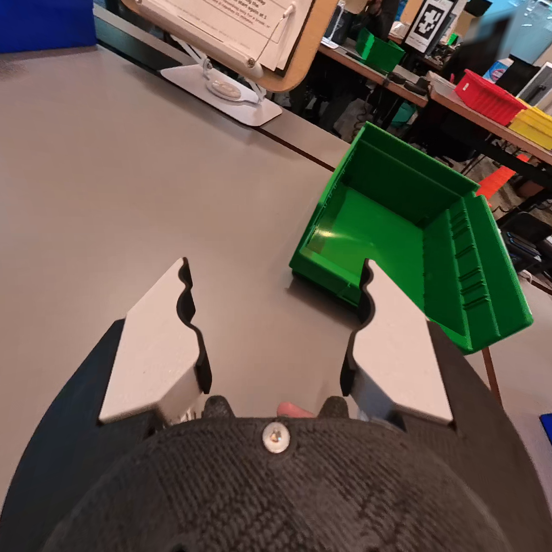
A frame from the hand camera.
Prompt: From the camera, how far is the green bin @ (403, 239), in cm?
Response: Approximately 40.1 cm.

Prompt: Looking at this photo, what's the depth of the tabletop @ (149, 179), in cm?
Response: Approximately 29.5 cm.

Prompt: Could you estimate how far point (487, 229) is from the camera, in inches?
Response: Approximately 11.8 in.

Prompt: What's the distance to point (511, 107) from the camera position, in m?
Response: Approximately 1.223 m.

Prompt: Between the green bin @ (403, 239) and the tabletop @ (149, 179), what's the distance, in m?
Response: Approximately 0.401 m.

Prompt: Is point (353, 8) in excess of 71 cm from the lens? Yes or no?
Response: Yes.

